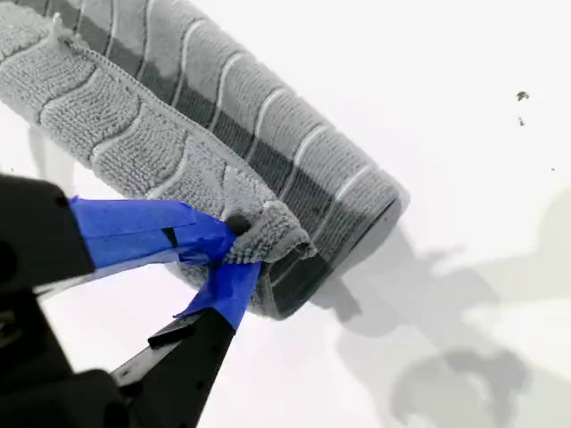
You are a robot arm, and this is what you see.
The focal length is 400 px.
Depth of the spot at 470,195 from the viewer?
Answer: Looks like 6.4 inches.
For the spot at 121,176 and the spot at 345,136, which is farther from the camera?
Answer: I think the spot at 345,136.
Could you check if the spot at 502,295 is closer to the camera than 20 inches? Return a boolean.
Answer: true
